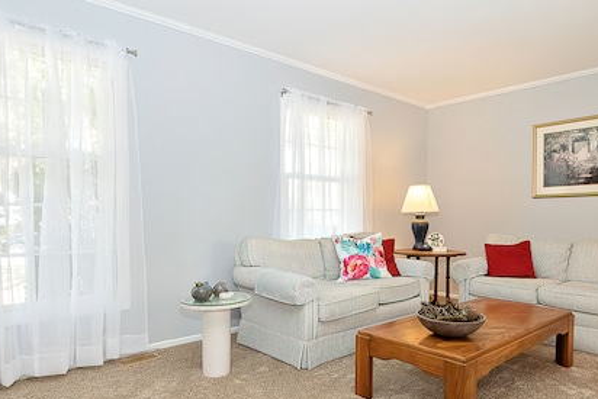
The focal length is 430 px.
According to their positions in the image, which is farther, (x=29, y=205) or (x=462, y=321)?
(x=29, y=205)

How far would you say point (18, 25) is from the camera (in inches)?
115

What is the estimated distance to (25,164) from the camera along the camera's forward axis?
283cm

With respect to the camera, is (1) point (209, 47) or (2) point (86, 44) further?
(1) point (209, 47)

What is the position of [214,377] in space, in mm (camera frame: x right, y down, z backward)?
(-540, 1153, -2758)

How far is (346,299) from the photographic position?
3105mm

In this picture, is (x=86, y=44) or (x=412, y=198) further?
(x=412, y=198)

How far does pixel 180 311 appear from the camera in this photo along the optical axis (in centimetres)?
358

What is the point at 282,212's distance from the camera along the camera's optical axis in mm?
4195

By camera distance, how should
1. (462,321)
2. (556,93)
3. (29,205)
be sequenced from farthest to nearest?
(556,93), (29,205), (462,321)

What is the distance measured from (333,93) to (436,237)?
1973 millimetres

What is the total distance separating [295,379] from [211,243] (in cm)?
149

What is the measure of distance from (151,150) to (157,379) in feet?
5.54

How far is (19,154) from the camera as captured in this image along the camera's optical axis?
2.82 m

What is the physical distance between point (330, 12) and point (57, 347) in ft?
9.82

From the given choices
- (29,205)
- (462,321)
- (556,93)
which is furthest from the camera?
(556,93)

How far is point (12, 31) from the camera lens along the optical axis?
287 centimetres

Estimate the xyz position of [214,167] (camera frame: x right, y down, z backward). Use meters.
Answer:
(-0.72, -0.26, -3.81)

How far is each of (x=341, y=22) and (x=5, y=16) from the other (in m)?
2.23

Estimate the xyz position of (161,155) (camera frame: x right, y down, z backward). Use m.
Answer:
(-1.06, -0.33, -3.50)

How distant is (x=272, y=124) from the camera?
4.21 meters

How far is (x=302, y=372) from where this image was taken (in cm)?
283

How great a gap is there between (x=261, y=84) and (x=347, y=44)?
2.84 ft
